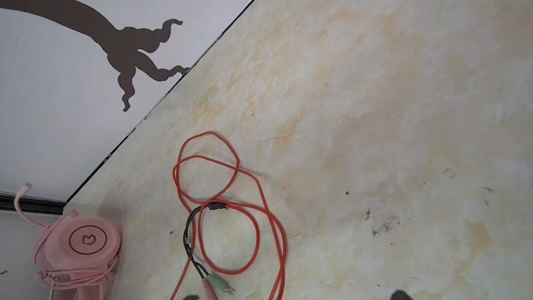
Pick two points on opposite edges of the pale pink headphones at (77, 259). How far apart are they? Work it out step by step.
Real span: about 14.9 cm
Opposite edges: (39, 270), (119, 248)
Apparent span = sqrt((119 - 39)^2 + (270 - 248)^2) = 83 px
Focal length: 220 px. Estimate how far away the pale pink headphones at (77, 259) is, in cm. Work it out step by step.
Distance = focal length * real span / apparent span = 220 * 14.9 / 83 = 39.5 cm
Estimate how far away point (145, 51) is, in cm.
45.4
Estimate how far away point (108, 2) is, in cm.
38.1
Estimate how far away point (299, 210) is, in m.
0.25
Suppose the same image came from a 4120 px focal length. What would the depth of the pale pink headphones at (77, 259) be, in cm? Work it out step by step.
Distance = focal length * real span / apparent span = 4120 * 14.9 / 83 = 739.6 cm
